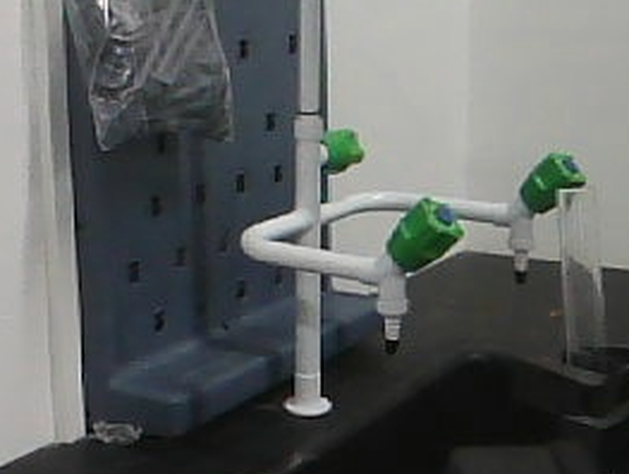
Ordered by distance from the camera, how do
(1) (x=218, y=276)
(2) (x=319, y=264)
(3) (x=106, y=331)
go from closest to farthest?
(2) (x=319, y=264) < (3) (x=106, y=331) < (1) (x=218, y=276)

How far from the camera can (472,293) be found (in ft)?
5.060

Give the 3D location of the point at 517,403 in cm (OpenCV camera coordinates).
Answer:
(21.6, 17.8, 128.5)

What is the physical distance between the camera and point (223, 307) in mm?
1213

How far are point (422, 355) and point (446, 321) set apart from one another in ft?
0.448

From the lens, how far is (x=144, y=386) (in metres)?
1.046

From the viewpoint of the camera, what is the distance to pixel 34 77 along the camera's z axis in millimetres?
979

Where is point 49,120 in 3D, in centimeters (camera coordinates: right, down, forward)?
(-22.5, -9.8, 99.1)

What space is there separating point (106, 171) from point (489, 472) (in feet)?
3.072

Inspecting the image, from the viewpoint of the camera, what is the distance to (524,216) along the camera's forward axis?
109.4 centimetres

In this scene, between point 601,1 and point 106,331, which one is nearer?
point 106,331

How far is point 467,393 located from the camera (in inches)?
50.74

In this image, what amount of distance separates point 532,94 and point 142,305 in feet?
2.649

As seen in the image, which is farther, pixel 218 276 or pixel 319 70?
pixel 218 276

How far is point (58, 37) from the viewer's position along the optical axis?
3.214 ft

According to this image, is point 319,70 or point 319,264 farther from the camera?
point 319,70

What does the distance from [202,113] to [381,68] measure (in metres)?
0.516

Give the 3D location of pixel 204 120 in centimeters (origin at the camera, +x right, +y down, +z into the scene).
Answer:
(-9.9, -10.4, 105.8)

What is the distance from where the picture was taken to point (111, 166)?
1037 mm

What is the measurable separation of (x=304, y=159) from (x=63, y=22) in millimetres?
247

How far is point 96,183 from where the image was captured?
40.19 inches

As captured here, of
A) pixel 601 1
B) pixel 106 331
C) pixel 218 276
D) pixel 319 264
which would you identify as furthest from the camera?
pixel 601 1

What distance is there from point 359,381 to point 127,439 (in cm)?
27.2
